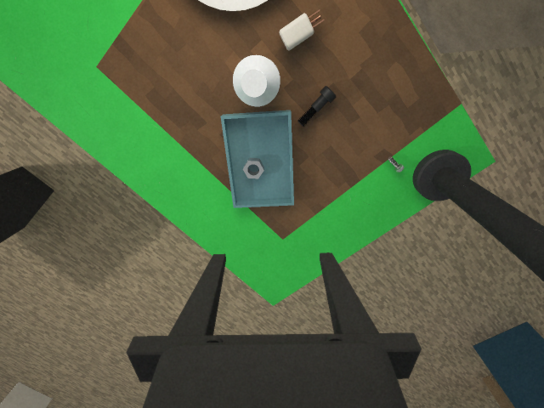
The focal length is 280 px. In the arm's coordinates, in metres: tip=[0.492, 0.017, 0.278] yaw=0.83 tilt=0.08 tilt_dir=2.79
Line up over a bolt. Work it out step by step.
Bolt: pixel (318, 104)
Spot straight below the gripper: (277, 118)
Gap right in the image ≈ 0.063 m
Gap up in the image ≈ 0.023 m
Image right, in the arm's axes = (cos(yaw), sin(yaw)) = (cos(0.83), sin(0.83)) = (0.675, 0.738)
Image up, in the arm's axes = (-sin(yaw), cos(yaw)) = (-0.738, 0.675)
Move = gap right · image right + gap up · image up = 0.063 · (0.675, 0.738) + 0.023 · (-0.738, 0.675) = (0.026, 0.062) m
New position = tip + move = (0.492, 0.017) + (0.026, 0.062) = (0.518, 0.079) m
Length of the move = √(0.026² + 0.062²) = 0.067 m
Already lined up (within 0.02 m)? 0.067 ≥ 0.02, so no
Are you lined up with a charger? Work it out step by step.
Charger: pixel (298, 30)
Spot straight below the gripper: (277, 118)
Gap right in the image ≈ 0.028 m
Gap up in the image ≈ 0.120 m
Image right, in the arm's axes = (cos(yaw), sin(yaw)) = (cos(0.83), sin(0.83)) = (0.675, 0.738)
Image up, in the arm's axes = (-sin(yaw), cos(yaw)) = (-0.738, 0.675)
Move = gap right · image right + gap up · image up = 0.028 · (0.675, 0.738) + 0.120 · (-0.738, 0.675) = (-0.070, 0.102) m
New position = tip + move = (0.492, 0.017) + (-0.070, 0.102) = (0.422, 0.119) m
Length of the move = √((-0.070)² + 0.102²) = 0.124 m
Lined up (within 0.02 m)? 0.124 ≥ 0.02, so no
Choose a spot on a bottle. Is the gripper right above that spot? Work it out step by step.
Bottle: pixel (256, 80)
Spot straight below the gripper: (277, 118)
Gap right in the image ≈ -0.024 m
Gap up in the image ≈ 0.062 m
Image right, in the arm's axes = (cos(yaw), sin(yaw)) = (cos(0.83), sin(0.83)) = (0.675, 0.738)
Image up, in the arm's axes = (-sin(yaw), cos(yaw)) = (-0.738, 0.675)
Move = gap right · image right + gap up · image up = -0.024 · (0.675, 0.738) + 0.062 · (-0.738, 0.675) = (-0.062, 0.024) m
New position = tip + move = (0.492, 0.017) + (-0.062, 0.024) = (0.430, 0.041) m
Length of the move = √((-0.062)² + 0.024²) = 0.066 m
Lined up (within 0.02 m)? 0.066 ≥ 0.02, so no
